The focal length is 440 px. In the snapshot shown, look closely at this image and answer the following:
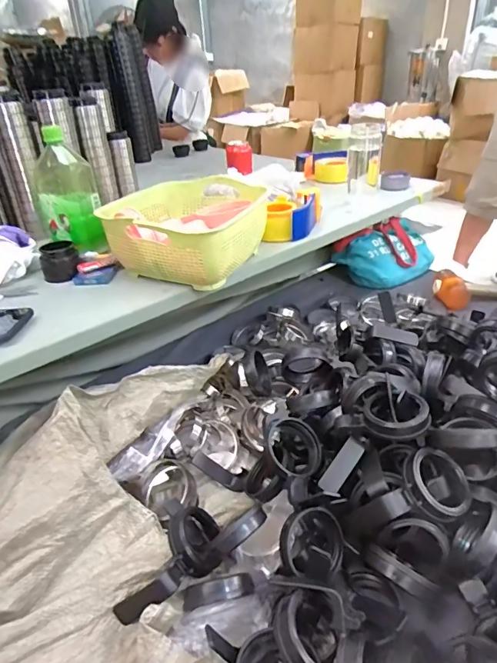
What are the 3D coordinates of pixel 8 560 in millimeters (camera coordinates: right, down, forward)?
(-235, 224, 433)

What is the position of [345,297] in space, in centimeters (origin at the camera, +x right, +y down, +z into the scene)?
(21.2, -7.5, 96.9)

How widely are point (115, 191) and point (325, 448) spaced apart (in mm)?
786

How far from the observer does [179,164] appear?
1.539 meters

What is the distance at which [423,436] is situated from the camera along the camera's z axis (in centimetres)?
47.4

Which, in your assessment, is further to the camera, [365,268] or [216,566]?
[365,268]

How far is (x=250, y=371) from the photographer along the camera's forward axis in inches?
24.88

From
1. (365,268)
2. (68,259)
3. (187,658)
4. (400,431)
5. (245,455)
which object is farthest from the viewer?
(365,268)

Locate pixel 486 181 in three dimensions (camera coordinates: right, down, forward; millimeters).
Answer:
(857, -541, 1590)

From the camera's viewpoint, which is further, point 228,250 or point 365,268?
point 365,268

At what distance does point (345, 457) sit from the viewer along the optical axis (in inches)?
18.74

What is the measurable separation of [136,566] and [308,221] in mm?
610

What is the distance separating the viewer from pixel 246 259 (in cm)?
73.6

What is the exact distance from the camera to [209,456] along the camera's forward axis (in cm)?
59.5

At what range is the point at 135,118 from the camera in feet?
4.968

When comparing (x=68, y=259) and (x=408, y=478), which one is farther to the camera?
(x=68, y=259)

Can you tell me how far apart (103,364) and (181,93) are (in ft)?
5.326

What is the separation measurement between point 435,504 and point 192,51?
81.15 inches

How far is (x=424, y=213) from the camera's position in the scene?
2115mm

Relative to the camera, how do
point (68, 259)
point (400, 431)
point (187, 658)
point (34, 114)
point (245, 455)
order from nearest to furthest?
point (187, 658) < point (400, 431) < point (245, 455) < point (68, 259) < point (34, 114)

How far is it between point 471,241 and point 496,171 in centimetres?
27.8

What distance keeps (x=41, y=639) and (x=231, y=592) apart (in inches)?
7.12

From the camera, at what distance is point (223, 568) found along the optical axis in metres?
0.480
